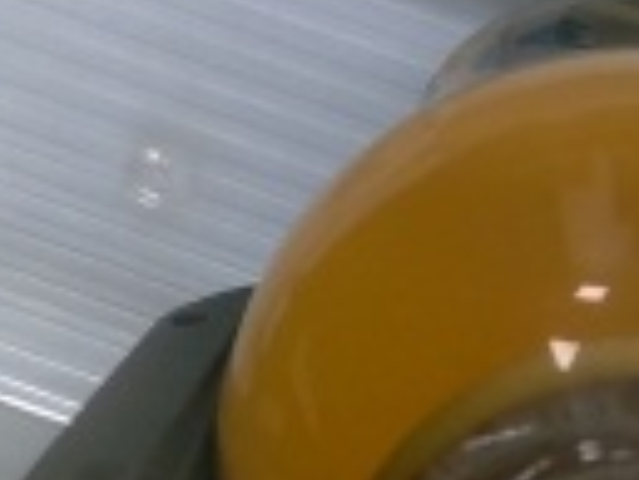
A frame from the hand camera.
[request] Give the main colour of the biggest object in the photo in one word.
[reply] Orange
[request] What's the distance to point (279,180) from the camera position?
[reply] Roughly 25.9 centimetres.
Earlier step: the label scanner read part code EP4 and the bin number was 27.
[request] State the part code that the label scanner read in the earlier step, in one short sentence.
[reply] The part code was EP4.
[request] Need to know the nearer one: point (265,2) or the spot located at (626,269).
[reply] Going with the spot located at (626,269).
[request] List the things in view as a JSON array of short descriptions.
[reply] ["large glossy orange rounded object", "dark grey angular piece", "pale grey striped surface", "small clear shiny spot", "dark rounded shape"]
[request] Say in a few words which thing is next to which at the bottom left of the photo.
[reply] dark grey piece next to orange rounded object
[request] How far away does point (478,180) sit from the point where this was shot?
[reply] About 7.8 centimetres from the camera.
